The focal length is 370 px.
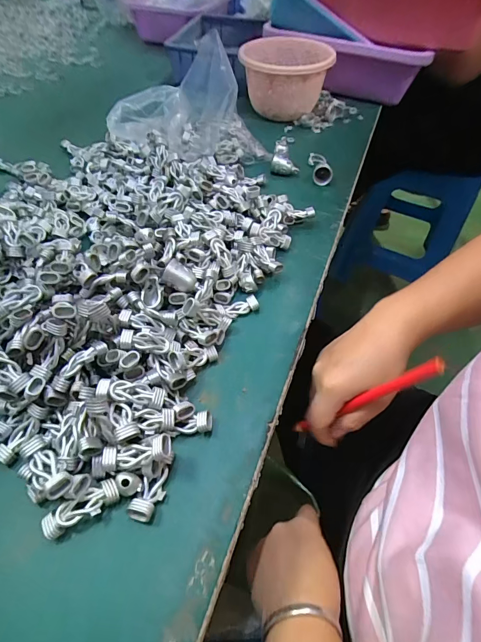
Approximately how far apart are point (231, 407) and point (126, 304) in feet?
0.401

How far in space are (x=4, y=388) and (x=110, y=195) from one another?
0.260 meters

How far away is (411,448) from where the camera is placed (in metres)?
0.261

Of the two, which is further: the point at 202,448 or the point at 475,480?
the point at 202,448

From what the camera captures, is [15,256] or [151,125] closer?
[15,256]

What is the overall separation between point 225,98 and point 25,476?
0.477m

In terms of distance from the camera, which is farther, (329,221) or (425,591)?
(329,221)

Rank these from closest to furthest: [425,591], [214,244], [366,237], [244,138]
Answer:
[425,591], [214,244], [244,138], [366,237]

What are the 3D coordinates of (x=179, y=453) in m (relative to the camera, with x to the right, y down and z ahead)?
(-0.043, 0.093, 0.259)

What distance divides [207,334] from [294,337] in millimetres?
81

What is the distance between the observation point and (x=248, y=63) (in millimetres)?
561

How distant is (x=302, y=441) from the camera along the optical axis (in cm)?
36.9

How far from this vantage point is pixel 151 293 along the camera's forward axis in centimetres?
32.4

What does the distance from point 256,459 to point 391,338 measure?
0.153m

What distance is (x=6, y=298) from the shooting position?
283 millimetres

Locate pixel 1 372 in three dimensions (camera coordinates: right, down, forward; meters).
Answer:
(-0.168, 0.036, 0.258)

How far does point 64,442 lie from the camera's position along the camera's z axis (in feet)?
0.805

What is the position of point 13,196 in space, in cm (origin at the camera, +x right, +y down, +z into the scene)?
(-27.7, -15.2, 44.7)

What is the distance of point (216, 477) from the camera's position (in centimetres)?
25.0

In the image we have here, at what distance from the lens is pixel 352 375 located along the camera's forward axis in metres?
0.312

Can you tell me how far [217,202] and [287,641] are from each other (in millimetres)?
376

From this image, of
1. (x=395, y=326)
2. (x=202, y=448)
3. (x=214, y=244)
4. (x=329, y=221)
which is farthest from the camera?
(x=329, y=221)

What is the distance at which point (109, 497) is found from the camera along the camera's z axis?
231 mm
